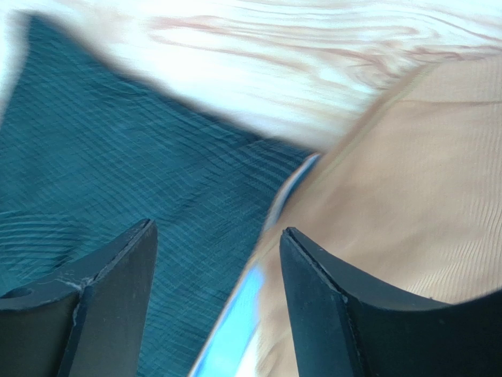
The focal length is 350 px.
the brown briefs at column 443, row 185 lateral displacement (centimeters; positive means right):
+12.2
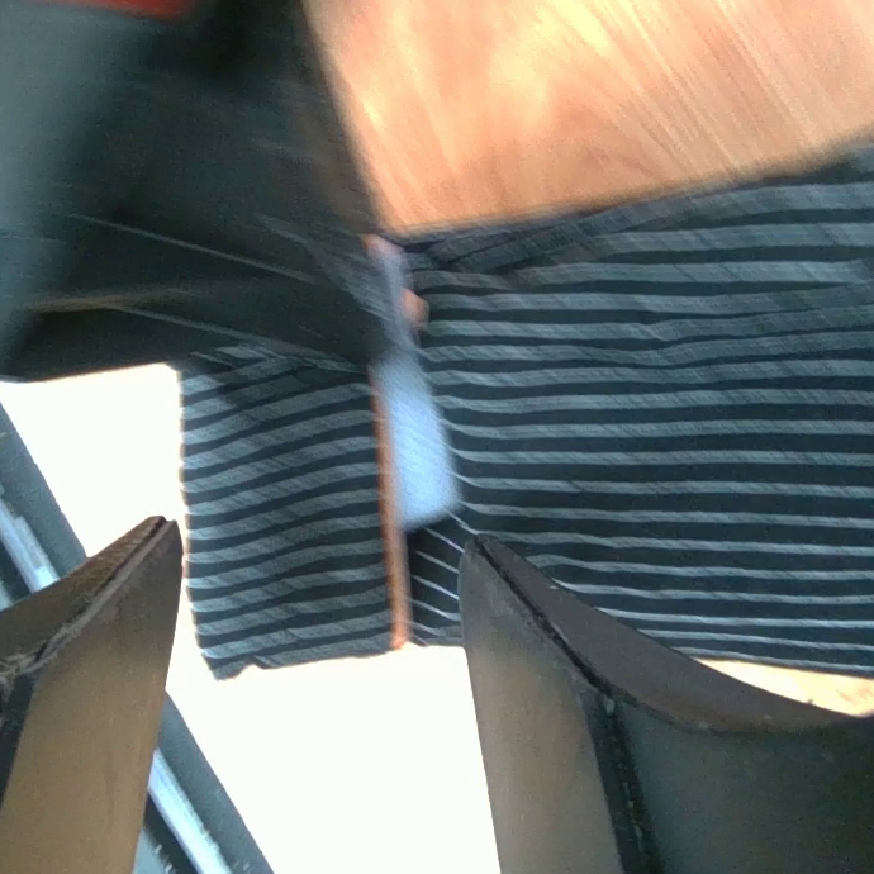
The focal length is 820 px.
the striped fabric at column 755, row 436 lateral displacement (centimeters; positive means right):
+8.2
